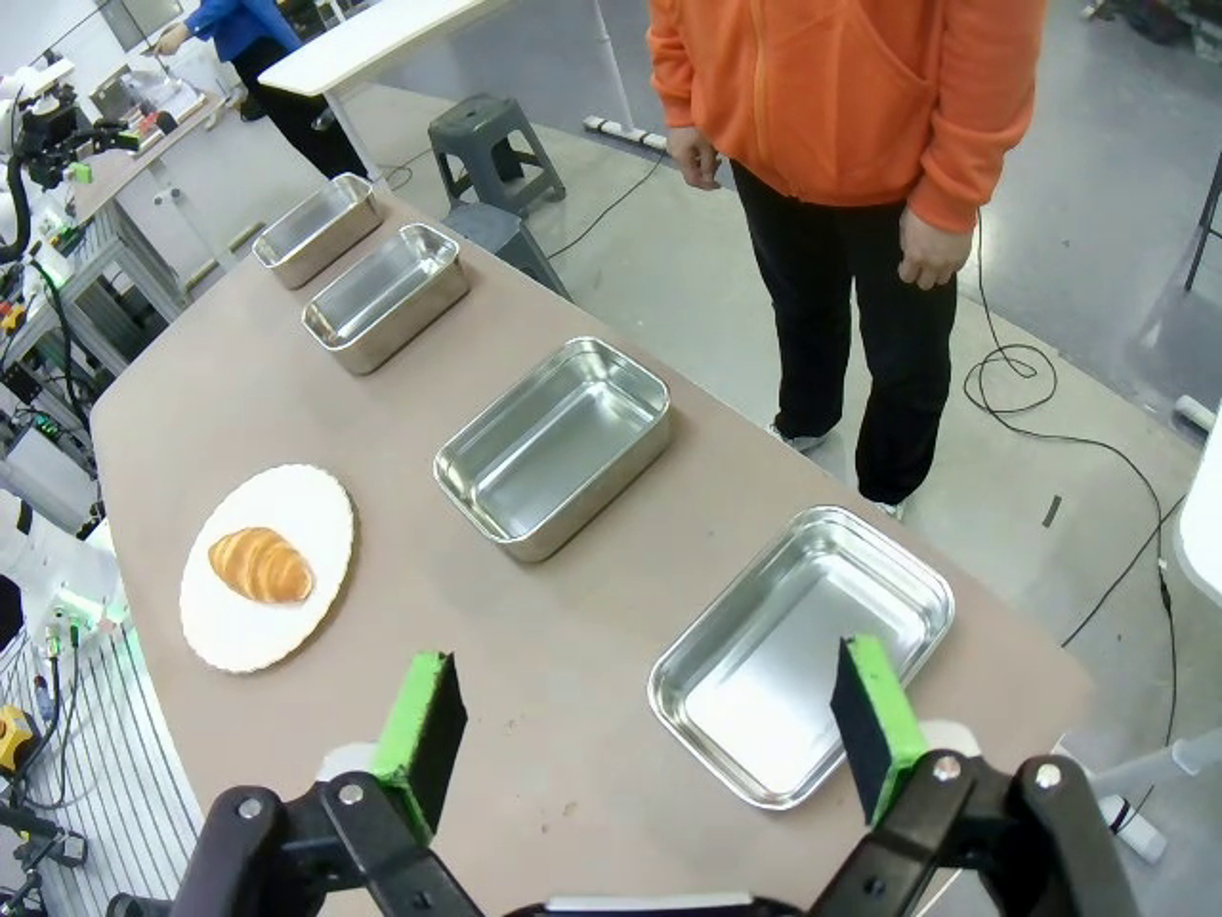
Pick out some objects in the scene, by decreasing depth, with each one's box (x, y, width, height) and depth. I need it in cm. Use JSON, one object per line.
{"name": "white table", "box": [582, 0, 84, 153], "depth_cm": 239.8}
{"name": "gray plastic stool", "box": [428, 94, 137, 120], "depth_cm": 183.6}
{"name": "gray plastic stool", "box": [443, 203, 128, 97], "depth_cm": 157.0}
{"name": "white table", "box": [260, 0, 248, 183], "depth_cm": 141.8}
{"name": "rectangular metal tray", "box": [252, 174, 132, 114], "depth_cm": 83.1}
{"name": "rectangular metal tray", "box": [302, 224, 168, 150], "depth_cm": 77.0}
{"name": "rectangular metal tray", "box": [433, 338, 237, 224], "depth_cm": 60.4}
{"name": "white plate", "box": [179, 464, 174, 208], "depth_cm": 57.4}
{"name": "croissant", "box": [208, 527, 105, 77], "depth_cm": 57.1}
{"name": "rectangular metal tray", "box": [647, 506, 308, 304], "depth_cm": 45.2}

